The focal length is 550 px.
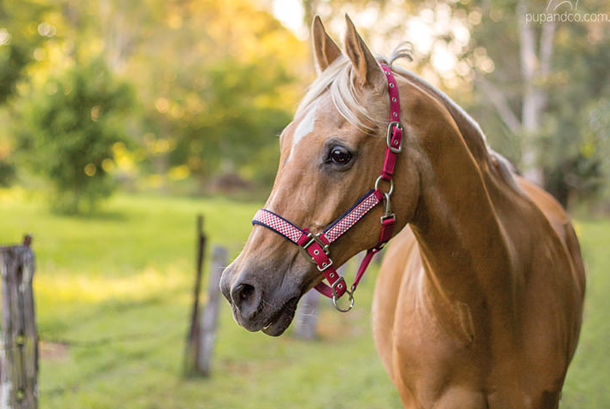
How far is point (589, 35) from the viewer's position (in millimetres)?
18226

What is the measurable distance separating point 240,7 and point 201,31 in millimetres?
2969

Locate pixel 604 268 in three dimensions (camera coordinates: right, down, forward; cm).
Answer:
(714, 152, 1322)

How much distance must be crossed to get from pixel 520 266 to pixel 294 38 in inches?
1457

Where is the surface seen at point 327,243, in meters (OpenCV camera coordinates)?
(0.07, 0.12, 1.71)

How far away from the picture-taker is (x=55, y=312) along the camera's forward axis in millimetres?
7283

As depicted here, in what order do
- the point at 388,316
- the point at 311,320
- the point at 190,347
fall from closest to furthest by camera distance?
the point at 388,316, the point at 190,347, the point at 311,320

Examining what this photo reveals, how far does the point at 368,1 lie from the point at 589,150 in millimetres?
8482

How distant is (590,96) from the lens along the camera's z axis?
54.8ft

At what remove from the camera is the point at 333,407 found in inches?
207

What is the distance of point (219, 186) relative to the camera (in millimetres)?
29113

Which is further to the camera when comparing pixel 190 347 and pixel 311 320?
pixel 311 320

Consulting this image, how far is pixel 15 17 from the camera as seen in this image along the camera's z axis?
18134 mm

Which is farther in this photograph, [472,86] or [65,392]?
[472,86]

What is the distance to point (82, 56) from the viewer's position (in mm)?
17279

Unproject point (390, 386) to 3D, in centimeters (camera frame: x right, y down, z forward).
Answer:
(86, 184, 562)

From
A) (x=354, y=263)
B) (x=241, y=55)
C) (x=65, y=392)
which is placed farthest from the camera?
(x=241, y=55)

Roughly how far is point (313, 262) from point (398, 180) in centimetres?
39

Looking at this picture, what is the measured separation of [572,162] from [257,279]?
20359mm

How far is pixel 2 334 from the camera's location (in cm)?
306

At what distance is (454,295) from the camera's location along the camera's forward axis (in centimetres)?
204

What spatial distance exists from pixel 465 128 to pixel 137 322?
21.9 feet

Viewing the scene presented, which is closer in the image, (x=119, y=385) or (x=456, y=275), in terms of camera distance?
(x=456, y=275)
